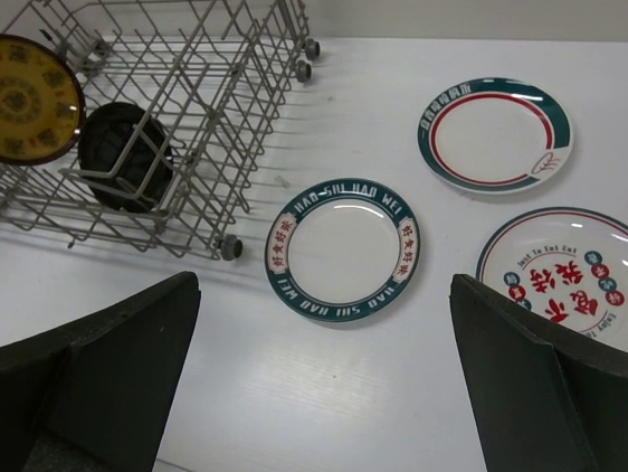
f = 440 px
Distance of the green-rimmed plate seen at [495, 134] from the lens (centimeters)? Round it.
58 centimeters
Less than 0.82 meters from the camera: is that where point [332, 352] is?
yes
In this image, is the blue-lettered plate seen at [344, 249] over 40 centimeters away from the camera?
yes
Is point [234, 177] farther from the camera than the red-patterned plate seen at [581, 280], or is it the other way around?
point [234, 177]
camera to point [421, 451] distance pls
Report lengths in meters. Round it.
0.44 meters
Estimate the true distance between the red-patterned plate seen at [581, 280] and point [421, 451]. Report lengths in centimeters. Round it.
26 centimeters
